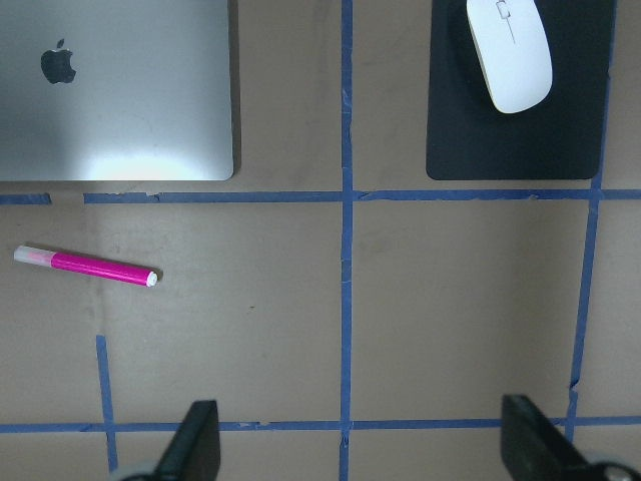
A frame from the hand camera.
Where's the pen seen at (x=86, y=267) relative to the claw, left or right? Left.
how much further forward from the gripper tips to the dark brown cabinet I can't find the dark brown cabinet in this picture.
